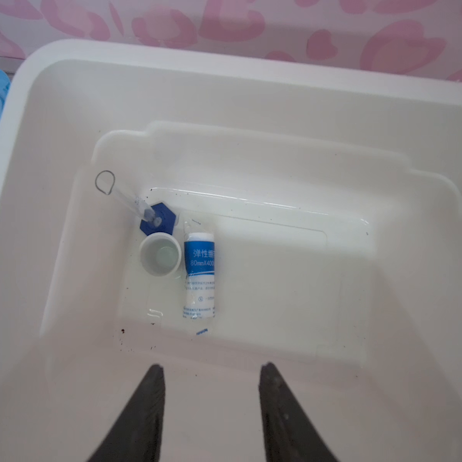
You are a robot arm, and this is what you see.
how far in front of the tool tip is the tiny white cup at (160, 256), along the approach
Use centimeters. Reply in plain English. In the gripper's forward direction, the gap from the tips to the tiny white cup at (160, 256) measures 17.7 centimeters.
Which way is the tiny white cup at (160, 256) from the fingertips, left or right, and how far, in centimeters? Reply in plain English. Lining my fingers up with the tiny white cup at (160, 256) takes a sideways move of 5.0 centimeters to the left.
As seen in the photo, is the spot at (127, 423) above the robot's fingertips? No.
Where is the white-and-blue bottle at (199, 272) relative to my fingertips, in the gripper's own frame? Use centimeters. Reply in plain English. The fingertips will meet the white-and-blue bottle at (199, 272) after a gripper-frame move of 0.8 centimeters to the left, 6.7 centimeters down and 15.9 centimeters forward.
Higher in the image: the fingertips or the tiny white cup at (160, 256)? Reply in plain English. In the image, the tiny white cup at (160, 256) appears higher than the fingertips.
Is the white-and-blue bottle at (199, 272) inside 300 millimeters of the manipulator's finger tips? yes
